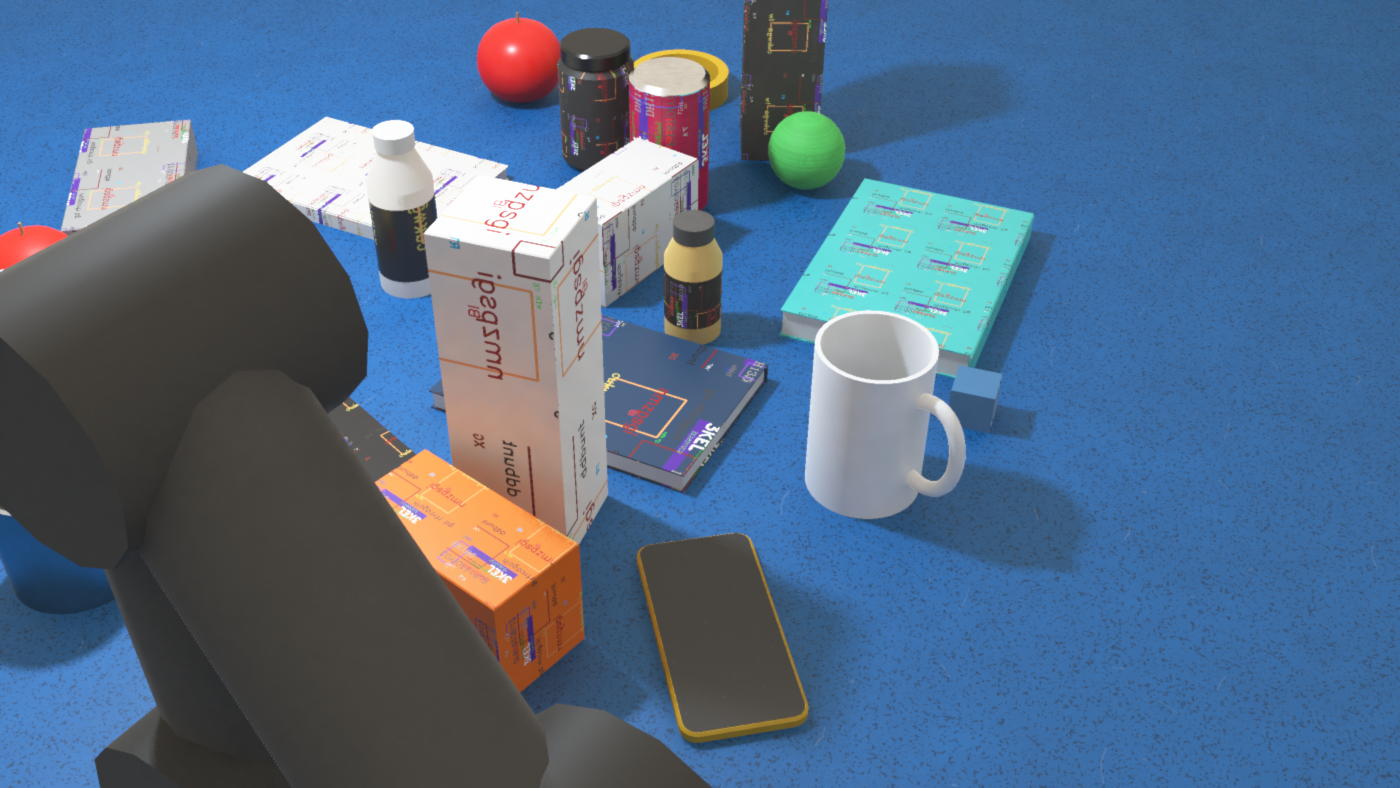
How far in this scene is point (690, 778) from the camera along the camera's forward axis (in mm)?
468

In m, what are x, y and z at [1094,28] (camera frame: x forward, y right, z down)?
(1.531, 0.422, -0.391)

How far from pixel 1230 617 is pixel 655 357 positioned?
423mm

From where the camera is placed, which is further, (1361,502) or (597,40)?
(597,40)

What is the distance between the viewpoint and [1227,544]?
2.992 feet

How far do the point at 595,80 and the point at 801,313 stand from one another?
30.0 cm

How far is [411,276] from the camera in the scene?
43.49 inches

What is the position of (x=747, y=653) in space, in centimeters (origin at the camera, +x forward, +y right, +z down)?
(82.4, 2.7, 14.9)

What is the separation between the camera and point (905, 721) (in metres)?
0.798

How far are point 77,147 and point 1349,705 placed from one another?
112.6cm

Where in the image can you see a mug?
(875, 416)

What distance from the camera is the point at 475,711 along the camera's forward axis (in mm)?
458

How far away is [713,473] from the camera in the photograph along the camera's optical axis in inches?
37.77

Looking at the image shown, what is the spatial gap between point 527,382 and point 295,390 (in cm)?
32.1

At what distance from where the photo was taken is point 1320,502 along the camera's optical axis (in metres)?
0.944

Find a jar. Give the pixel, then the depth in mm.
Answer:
(594, 95), 1220 mm

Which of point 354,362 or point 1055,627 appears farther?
point 1055,627

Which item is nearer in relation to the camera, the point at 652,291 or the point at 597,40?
the point at 652,291

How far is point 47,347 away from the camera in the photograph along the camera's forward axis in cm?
43.9
